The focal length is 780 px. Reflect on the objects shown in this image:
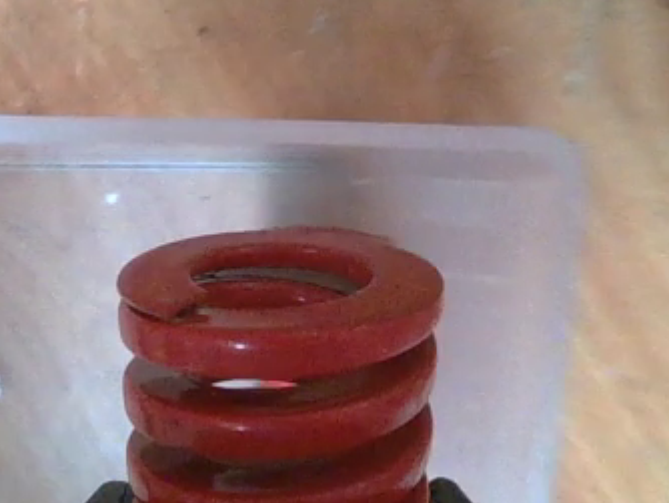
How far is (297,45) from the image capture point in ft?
0.573

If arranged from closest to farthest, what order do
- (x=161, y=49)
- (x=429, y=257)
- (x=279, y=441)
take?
1. (x=279, y=441)
2. (x=161, y=49)
3. (x=429, y=257)

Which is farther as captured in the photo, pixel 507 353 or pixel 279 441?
pixel 507 353

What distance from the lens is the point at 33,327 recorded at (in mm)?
165

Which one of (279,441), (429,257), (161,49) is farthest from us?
(429,257)

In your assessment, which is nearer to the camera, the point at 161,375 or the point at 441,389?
the point at 161,375

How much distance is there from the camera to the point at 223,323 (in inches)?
2.82

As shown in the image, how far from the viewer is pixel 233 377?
7.1 centimetres

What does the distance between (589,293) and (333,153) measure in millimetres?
81

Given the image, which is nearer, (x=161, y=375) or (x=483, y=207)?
(x=161, y=375)

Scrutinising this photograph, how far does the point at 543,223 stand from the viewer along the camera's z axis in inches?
8.01

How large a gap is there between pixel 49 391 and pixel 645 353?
0.157m

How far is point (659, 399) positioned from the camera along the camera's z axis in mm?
226

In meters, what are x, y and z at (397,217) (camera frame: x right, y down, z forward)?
(0.015, -0.008, 0.189)

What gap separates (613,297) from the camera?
0.703 feet

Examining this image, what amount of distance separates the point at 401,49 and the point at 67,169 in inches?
3.17

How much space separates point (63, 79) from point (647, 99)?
14.5 centimetres

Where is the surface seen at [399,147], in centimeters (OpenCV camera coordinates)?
(1.5, -2.5, 18.6)

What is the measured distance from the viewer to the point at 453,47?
0.612ft

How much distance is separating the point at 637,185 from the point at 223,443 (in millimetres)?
169

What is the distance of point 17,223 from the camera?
0.160m

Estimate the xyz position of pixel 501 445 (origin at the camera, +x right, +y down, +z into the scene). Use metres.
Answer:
(0.044, 0.052, 0.212)
